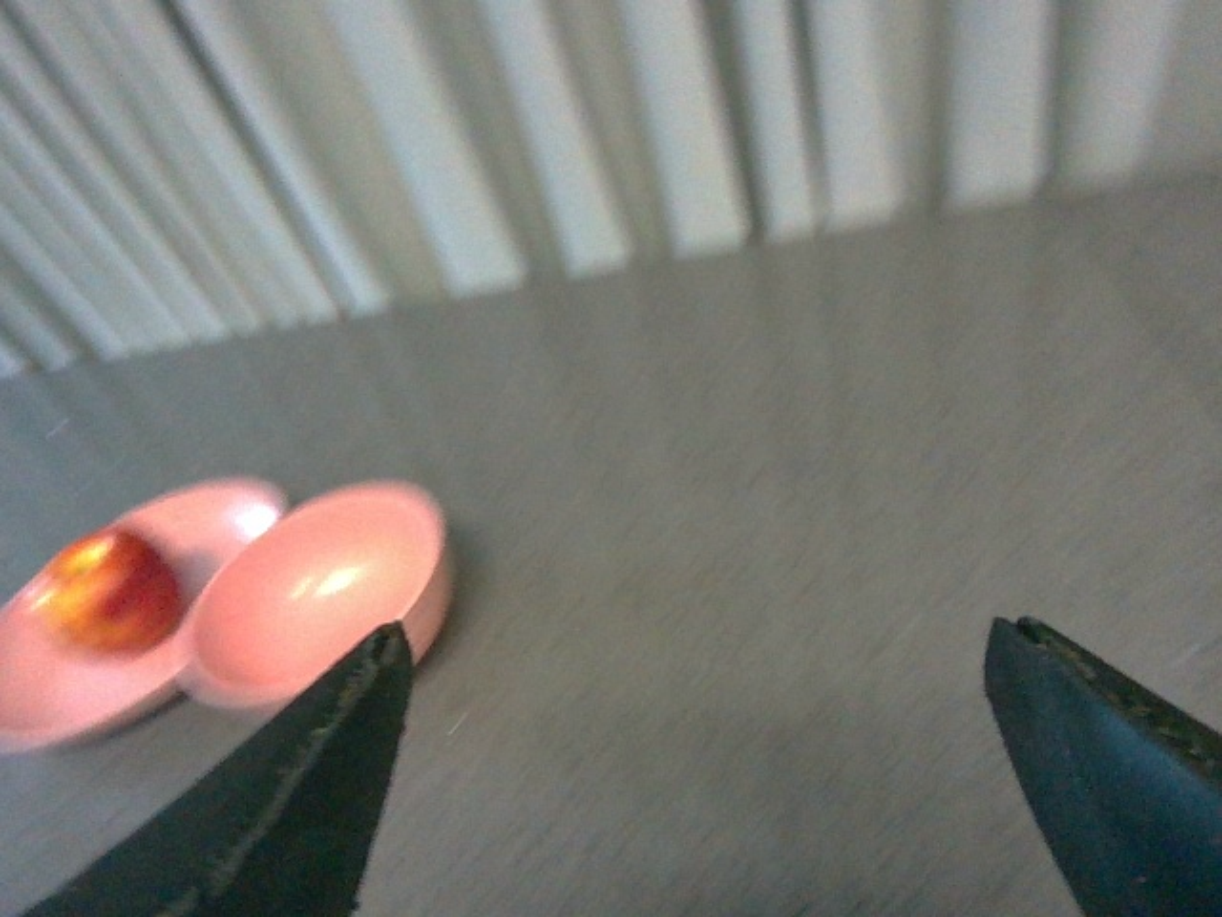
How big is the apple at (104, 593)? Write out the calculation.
Physical size ~ 7.1 cm
Opposite edges: (71, 549), (147, 650)
Apparent size = sqrt((147 - 71)**2 + (650 - 549)**2) = 126 px
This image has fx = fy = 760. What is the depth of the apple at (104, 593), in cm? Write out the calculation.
Distance = focal length * physical size / apparent size = 760 * 7.1 / 126 = 42.8 cm
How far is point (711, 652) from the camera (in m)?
0.353
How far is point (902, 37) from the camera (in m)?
0.561
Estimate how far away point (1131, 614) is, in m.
0.311
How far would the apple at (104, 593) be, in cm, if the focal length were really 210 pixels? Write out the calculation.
Distance = focal length * physical size / apparent size = 210 * 7.1 / 126 = 11.8 cm
